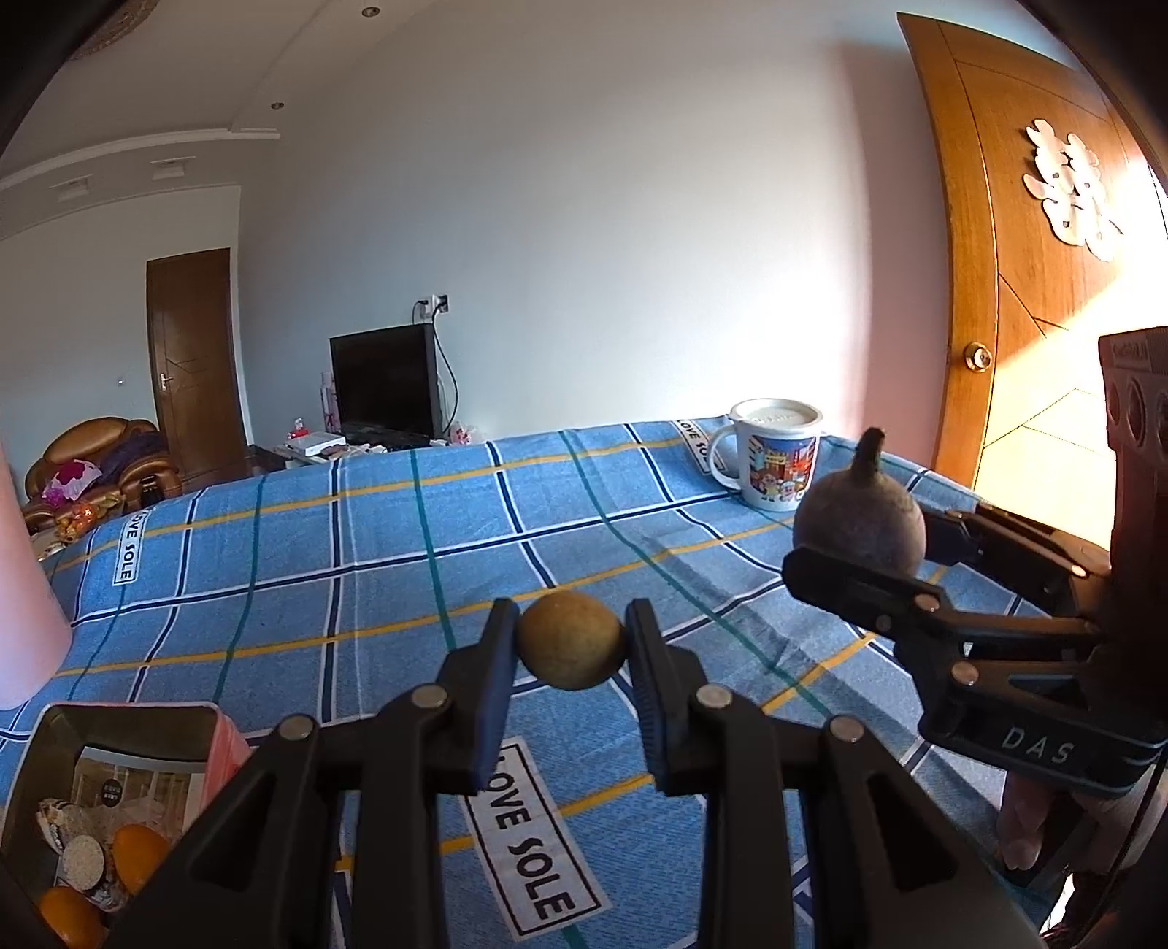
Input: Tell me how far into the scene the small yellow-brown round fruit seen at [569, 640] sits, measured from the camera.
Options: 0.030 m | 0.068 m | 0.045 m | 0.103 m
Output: 0.103 m
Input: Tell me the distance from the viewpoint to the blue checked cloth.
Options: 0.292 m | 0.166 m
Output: 0.292 m
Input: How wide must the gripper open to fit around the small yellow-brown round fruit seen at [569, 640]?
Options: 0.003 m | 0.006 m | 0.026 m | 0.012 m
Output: 0.026 m
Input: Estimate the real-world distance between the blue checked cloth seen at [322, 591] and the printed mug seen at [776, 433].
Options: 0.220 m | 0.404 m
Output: 0.404 m
